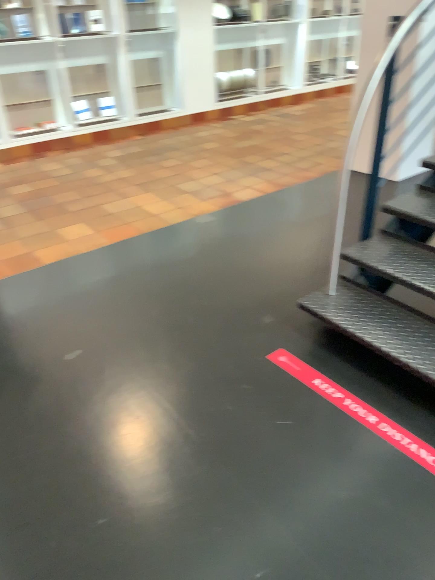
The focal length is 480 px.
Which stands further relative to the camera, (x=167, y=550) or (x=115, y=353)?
(x=115, y=353)

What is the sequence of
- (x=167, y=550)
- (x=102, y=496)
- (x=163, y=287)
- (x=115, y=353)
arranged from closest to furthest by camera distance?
1. (x=167, y=550)
2. (x=102, y=496)
3. (x=115, y=353)
4. (x=163, y=287)

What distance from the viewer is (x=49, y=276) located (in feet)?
9.92

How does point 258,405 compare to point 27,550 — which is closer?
point 27,550

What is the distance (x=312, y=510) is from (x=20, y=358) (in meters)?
1.51

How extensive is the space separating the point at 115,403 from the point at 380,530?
1113mm

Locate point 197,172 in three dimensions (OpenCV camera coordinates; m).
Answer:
(-0.19, -1.11, 4.78)

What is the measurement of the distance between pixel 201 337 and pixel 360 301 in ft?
2.65

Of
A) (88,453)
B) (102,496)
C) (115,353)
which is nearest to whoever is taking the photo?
(102,496)

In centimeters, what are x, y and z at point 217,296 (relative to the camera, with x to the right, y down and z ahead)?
(1, 8, 276)

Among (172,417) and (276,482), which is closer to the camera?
(276,482)

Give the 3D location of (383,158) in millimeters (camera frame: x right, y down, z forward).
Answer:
(1453, -1093, 4188)

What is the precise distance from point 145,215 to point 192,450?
2.42 m

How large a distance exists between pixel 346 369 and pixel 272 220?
1.77 m

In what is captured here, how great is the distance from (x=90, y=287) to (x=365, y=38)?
10.3 feet

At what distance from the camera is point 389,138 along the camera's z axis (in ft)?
13.9

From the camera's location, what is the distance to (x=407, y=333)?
2119 mm

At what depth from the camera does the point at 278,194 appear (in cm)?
417

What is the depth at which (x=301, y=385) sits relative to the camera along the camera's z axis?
209cm

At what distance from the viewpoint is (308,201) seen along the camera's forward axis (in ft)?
13.1

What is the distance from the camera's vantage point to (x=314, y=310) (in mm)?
2291

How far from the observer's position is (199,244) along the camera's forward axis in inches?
132

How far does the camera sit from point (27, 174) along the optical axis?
493cm
